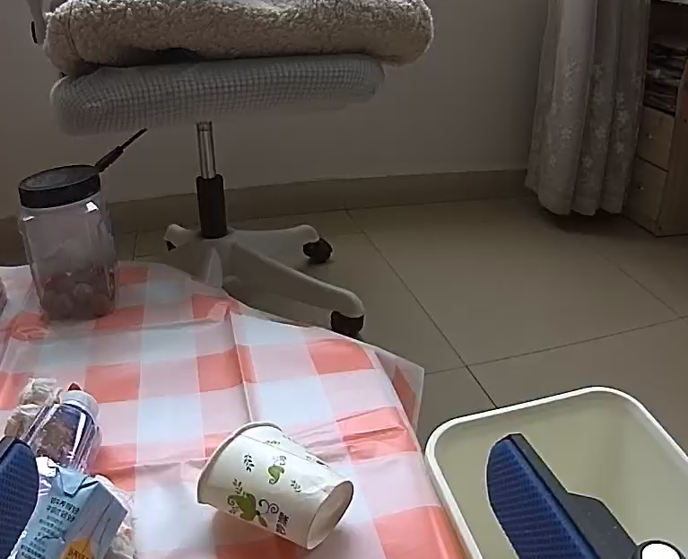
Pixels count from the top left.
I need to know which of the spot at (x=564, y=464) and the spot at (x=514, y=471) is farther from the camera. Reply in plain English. Between the spot at (x=564, y=464) and the spot at (x=514, y=471), the object deeper in the scene is the spot at (x=564, y=464).
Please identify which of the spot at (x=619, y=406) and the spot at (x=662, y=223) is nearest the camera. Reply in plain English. When the spot at (x=619, y=406) and the spot at (x=662, y=223) are compared by distance to the camera, the closer is the spot at (x=619, y=406).
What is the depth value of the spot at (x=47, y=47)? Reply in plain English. From the lens, the spot at (x=47, y=47) is about 587 millimetres away.
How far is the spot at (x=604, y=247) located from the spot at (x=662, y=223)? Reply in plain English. The real-world distance between the spot at (x=604, y=247) and the spot at (x=662, y=223) is approximately 275 millimetres.
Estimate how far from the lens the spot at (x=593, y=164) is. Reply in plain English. The photo places the spot at (x=593, y=164) at a depth of 1416 millimetres.
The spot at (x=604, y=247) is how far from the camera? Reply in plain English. The depth of the spot at (x=604, y=247) is 1415 millimetres.
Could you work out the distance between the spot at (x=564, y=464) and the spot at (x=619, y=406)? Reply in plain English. The direct distance between the spot at (x=564, y=464) and the spot at (x=619, y=406) works out to 76 millimetres.
